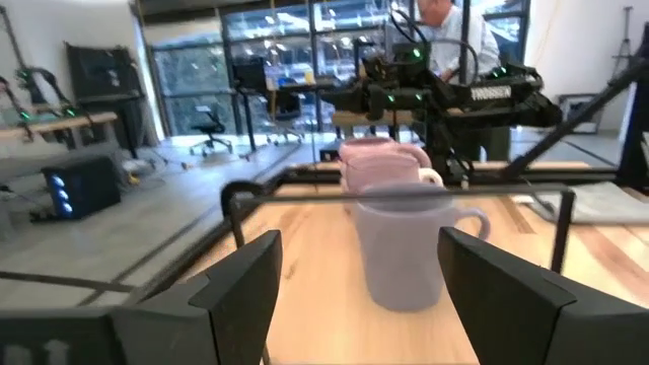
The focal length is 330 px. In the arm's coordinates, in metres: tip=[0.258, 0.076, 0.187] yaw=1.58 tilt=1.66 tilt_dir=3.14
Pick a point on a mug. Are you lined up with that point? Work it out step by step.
Mug: pixel (400, 223)
Going straight down, the gripper lands: below the image
Gap right in the image ≈ 0.043 m
Gap up in the image ≈ 0.143 m
Image right, in the arm's axes = (cos(yaw), sin(yaw)) = (cos(1.58), sin(1.58)) = (-0.009, 1.000)
Image up, in the arm's axes = (-sin(yaw), cos(yaw)) = (-1.000, -0.009)
Move = gap right * image right + gap up * image up = 0.043 * (-0.009, 1.000) + 0.143 * (-1.000, -0.009) = (-0.143, 0.042) m
New position = tip + move = (0.258, 0.076) + (-0.143, 0.042) = (0.115, 0.118) m
Length of the move = sqrt((-0.143)^2 + 0.042^2) = 0.149 m
Lined up (within 0.02 m)? 0.149 >= 0.02, so no
